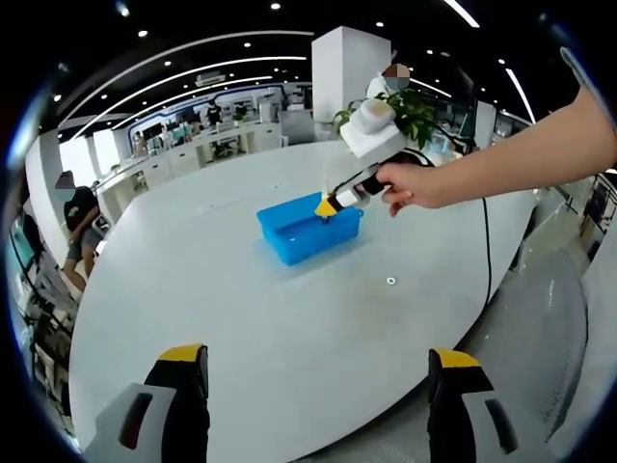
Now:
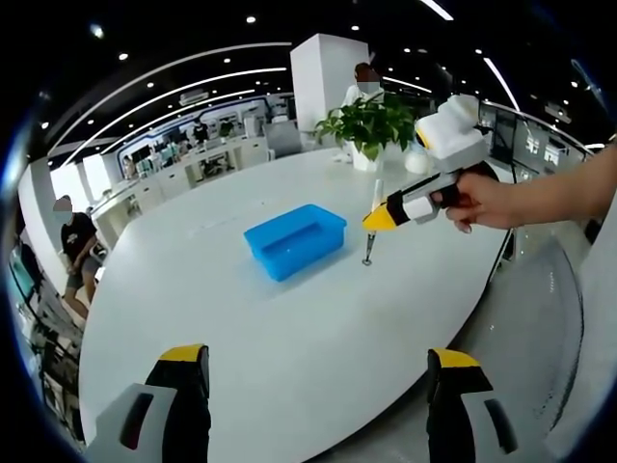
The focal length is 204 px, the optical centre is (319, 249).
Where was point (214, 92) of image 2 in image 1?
[231, 75]
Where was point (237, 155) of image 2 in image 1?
[249, 140]
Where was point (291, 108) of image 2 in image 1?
[308, 98]
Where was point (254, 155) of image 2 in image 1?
[267, 141]
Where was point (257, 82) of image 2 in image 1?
[276, 69]
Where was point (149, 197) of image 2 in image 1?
[158, 174]
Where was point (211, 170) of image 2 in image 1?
[222, 152]
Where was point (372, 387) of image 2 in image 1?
[381, 382]
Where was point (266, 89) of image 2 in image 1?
[284, 77]
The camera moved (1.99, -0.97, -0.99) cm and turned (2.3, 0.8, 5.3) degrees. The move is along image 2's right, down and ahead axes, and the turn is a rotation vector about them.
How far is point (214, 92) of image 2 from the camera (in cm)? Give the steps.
In image 1: (231, 75)
Lens distortion: too large to triangulate
Depth by eye ≈ 350.5 cm
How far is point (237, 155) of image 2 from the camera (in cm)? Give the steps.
In image 1: (249, 140)
Lens distortion: too large to triangulate
Depth by eye ≈ 250.4 cm
